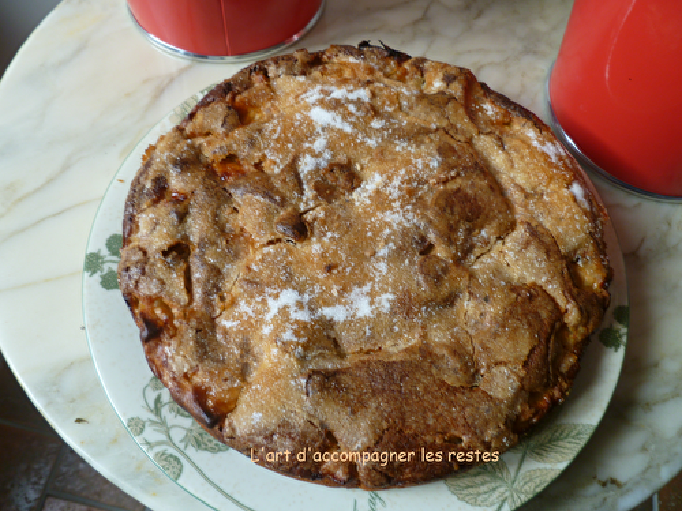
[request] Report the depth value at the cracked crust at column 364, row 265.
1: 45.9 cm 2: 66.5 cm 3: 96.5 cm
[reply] 1
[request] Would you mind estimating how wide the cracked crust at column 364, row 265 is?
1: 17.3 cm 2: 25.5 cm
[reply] 2
